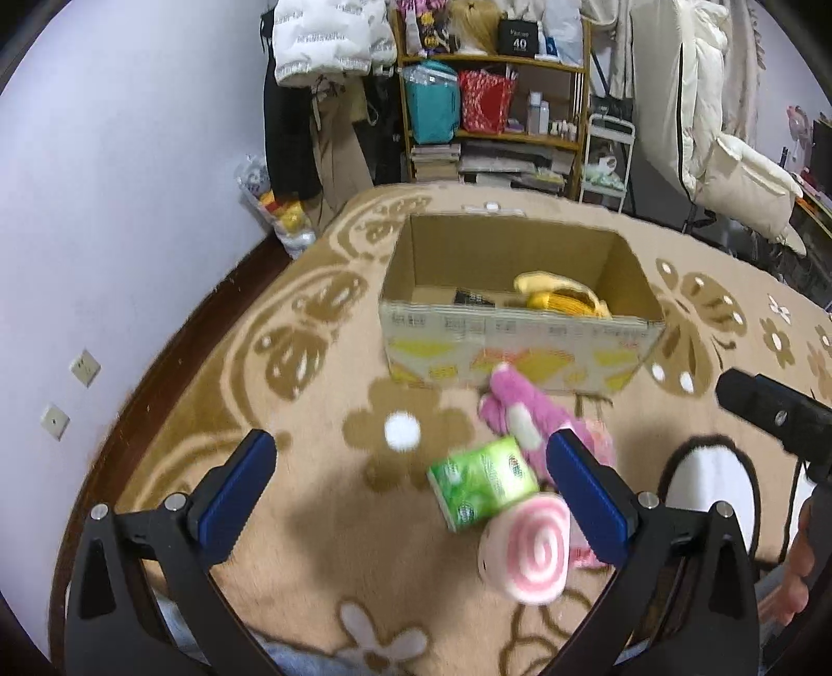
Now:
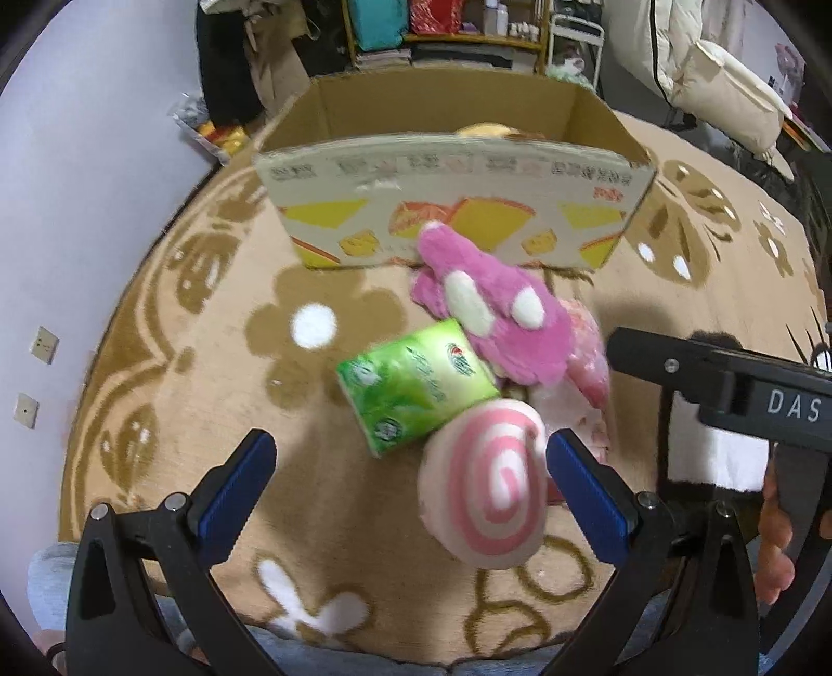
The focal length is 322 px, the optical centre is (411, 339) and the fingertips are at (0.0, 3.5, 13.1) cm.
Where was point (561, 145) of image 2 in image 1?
[599, 318]
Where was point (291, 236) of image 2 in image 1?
[387, 354]
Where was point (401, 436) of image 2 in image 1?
[473, 517]
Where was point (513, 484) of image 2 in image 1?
[548, 550]
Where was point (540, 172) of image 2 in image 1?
[583, 334]
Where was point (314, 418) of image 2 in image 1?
[401, 499]
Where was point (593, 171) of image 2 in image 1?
[620, 332]
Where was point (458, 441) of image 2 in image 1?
[515, 521]
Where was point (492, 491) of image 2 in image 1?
[535, 554]
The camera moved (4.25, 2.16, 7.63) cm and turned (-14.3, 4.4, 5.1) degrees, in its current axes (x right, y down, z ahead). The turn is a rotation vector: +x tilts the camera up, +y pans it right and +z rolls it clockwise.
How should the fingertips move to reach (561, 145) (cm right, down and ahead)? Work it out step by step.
Same point in image 1: (599, 318)
Lens distortion: too large to triangulate
Estimated depth ≈ 13.5 cm
Right of the camera ≈ 8.0 cm
Down from the camera ≈ -10.4 cm
Offset = (right, down, depth) − fingertips = (8.0, -10.4, 13.5) − (0.0, 3.5, 13.1) = (8.0, -13.9, 0.4) cm
Between the fingers? no
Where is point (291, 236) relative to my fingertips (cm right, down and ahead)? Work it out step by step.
Same point in image 1: (387, 354)
Lens distortion: too large to triangulate
Estimated depth ≈ 20.7 cm
Right of the camera ≈ -8.5 cm
Down from the camera ≈ -7.3 cm
Offset = (right, down, depth) − fingertips = (-8.5, -7.3, 20.7) − (0.0, 3.5, 13.1) = (-8.5, -10.8, 7.6) cm
Between the fingers? no
